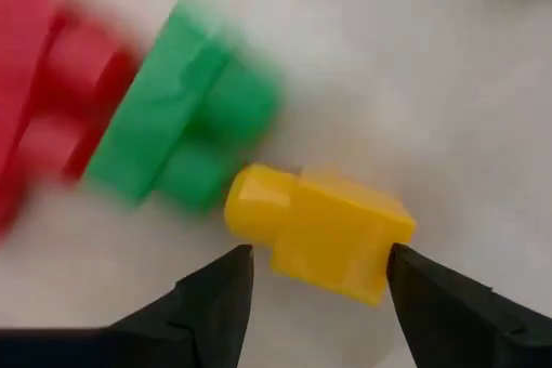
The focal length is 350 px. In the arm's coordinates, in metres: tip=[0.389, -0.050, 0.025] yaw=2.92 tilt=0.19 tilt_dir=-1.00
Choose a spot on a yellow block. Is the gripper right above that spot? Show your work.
Yellow block: at (322, 234)
Spot straight below the gripper: (326, 256)
Gap right in the picture ≈ -0.002 m
Gap up in the picture ≈ 0.008 m
Picture right, in the arm's axes = (cos(yaw), sin(yaw)) = (cos(2.92), sin(2.92)) = (-0.976, 0.220)
Picture up, in the arm's axes = (-sin(yaw), cos(yaw)) = (-0.220, -0.976)
Move = gap right × picture right + gap up × picture up = -0.002 × (-0.976, 0.220) + 0.008 × (-0.220, -0.976) = (0.000, -0.008) m
Target = tip + move = (0.389, -0.050) + (0.000, -0.008) = (0.389, -0.058) m
Distance to move = √(0.000² + (-0.008)²) = 0.008 m
Lined up (within 0.02 m)? 0.008 < 0.02, so yes
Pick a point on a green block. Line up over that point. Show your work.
Green block: at (187, 129)
Spot straight below the gripper: (326, 256)
Gap right in the picture ≈ -0.044 m
Gap up in the picture ≈ 0.038 m
Picture right, in the arm's axes = (cos(yaw), sin(yaw)) = (cos(2.92), sin(2.92)) = (-0.976, 0.220)
Picture up, in the arm's axes = (-sin(yaw), cos(yaw)) = (-0.220, -0.976)
Move = gap right × picture right + gap up × picture up = -0.044 × (-0.976, 0.220) + 0.038 × (-0.220, -0.976) = (0.035, -0.047) m
Target = tip + move = (0.389, -0.050) + (0.035, -0.047) = (0.424, -0.097) m
Distance to move = √(0.035² + (-0.047)²) = 0.059 m
Lined up to begin with (within 0.02 m)? 0.059 ≥ 0.02, so no
